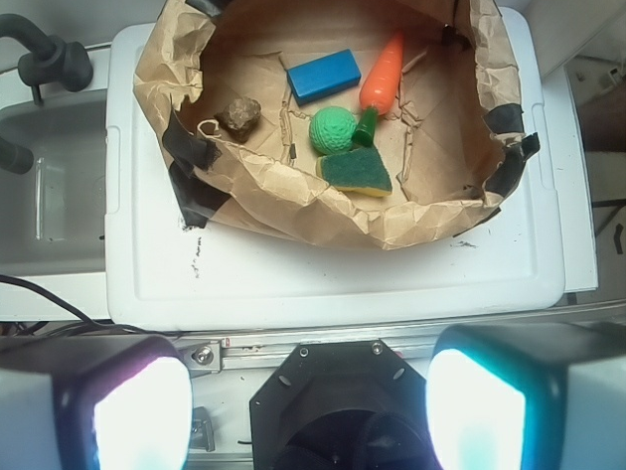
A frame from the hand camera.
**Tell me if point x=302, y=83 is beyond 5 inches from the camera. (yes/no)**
yes

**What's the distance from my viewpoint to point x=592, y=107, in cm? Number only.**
31.5

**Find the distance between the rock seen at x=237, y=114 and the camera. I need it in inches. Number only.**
10.8

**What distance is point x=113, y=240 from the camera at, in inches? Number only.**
11.4

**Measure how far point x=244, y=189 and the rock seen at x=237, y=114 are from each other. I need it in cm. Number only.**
11.3

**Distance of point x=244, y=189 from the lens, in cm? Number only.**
19.4

